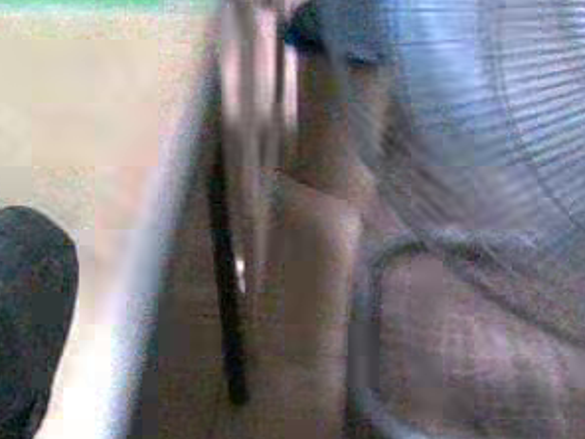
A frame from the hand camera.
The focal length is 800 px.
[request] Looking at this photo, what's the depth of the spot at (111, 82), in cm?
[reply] 34.3
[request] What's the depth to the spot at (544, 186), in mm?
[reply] 436
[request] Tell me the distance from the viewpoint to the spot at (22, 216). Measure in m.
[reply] 0.095
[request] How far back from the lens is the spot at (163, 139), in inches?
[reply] 12.3
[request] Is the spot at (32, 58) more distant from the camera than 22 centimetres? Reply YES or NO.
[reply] YES
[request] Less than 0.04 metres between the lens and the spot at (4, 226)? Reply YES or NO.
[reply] NO
